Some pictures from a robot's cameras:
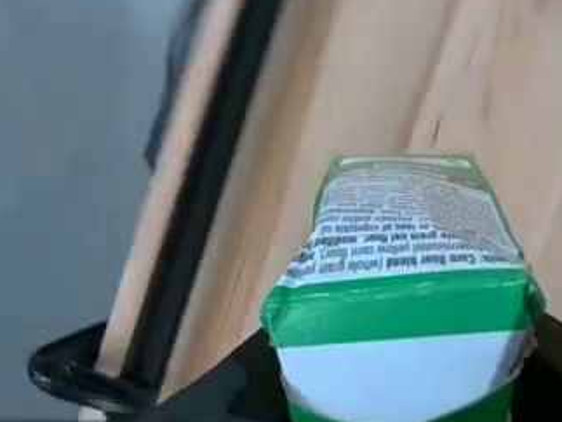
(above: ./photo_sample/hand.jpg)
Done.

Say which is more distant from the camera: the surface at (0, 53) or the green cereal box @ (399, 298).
the surface at (0, 53)

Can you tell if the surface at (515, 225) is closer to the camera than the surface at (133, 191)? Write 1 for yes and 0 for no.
1

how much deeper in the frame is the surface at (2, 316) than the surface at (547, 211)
roughly 44.7 inches

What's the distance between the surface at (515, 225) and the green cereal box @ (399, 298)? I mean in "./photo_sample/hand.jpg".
roughly 10.4 inches

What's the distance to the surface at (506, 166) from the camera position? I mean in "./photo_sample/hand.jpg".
roughly 11.6 inches

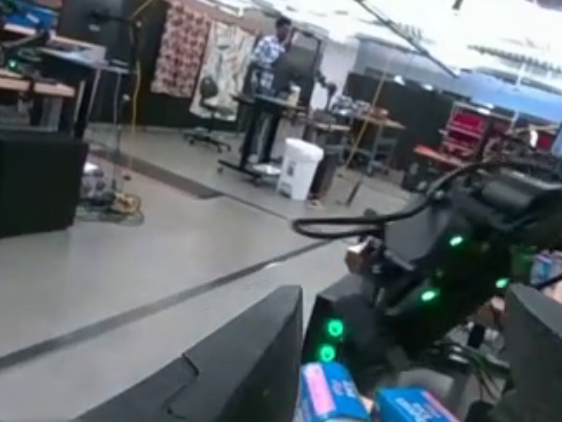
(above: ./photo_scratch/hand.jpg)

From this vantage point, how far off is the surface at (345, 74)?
roughly 215.9 inches

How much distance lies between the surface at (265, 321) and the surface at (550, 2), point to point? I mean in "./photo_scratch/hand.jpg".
roughly 212.5 inches

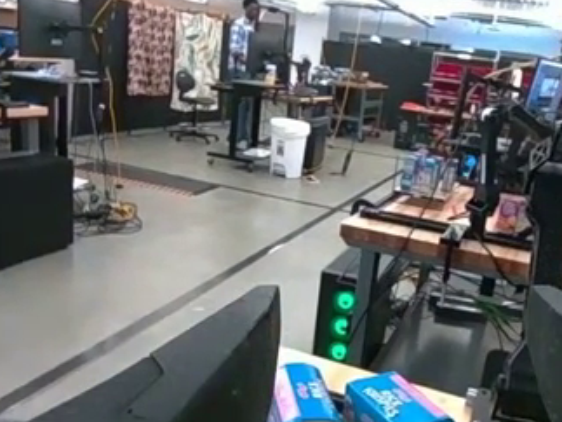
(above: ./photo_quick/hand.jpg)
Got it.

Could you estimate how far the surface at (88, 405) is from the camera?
roughly 2.5 inches

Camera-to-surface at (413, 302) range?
roughly 105.0 inches

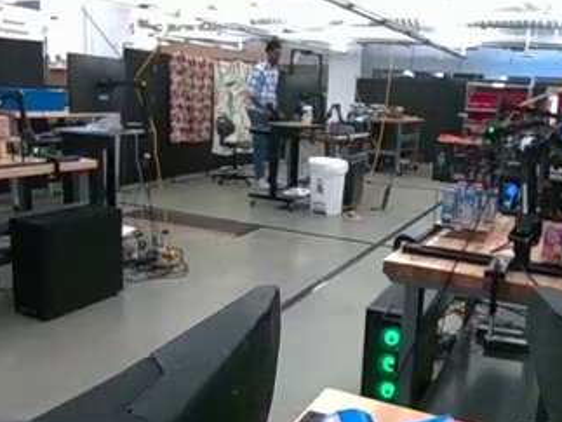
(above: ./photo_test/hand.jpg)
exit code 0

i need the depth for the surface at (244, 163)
roughly 251.5 inches

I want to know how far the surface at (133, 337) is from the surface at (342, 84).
roughly 138.4 inches

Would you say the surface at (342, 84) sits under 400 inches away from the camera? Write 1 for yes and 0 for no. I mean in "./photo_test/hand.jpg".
1

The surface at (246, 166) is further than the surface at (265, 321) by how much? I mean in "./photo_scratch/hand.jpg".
roughly 222.1 inches

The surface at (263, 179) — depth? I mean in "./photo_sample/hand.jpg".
roughly 13.2 inches

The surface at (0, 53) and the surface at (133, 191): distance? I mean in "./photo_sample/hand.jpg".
roughly 17.2 inches

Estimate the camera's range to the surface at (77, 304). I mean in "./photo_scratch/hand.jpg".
roughly 105.6 inches

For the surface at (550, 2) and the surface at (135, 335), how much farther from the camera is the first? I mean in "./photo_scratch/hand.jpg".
roughly 80.7 inches

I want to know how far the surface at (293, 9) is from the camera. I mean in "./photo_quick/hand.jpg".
roughly 211.8 inches

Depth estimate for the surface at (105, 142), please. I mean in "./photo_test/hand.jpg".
roughly 149.6 inches

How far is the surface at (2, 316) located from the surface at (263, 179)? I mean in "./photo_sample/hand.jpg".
roughly 50.9 inches

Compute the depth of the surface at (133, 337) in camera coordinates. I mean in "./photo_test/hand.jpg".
roughly 117.1 inches

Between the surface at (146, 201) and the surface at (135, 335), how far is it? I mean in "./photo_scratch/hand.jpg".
roughly 75.2 inches

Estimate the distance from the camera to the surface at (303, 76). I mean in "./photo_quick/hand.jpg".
roughly 218.3 inches

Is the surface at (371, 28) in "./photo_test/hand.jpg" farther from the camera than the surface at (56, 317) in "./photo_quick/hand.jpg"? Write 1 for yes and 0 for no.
1

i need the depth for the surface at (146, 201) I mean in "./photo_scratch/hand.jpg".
roughly 170.4 inches

